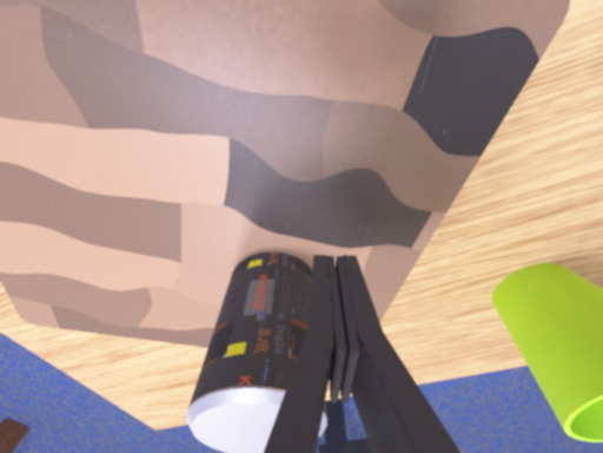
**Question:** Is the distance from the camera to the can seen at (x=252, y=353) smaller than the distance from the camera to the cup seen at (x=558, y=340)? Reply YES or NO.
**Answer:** YES

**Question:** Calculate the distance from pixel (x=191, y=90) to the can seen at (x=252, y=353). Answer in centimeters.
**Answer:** approx. 14.8 cm

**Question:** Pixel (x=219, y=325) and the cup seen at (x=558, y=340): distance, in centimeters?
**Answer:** approx. 22.3 cm

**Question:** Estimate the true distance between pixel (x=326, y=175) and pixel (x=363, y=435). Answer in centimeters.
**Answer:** approx. 255.6 cm

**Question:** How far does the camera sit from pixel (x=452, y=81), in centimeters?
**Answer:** approx. 14.5 cm

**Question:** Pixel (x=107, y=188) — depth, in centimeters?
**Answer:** approx. 17.9 cm

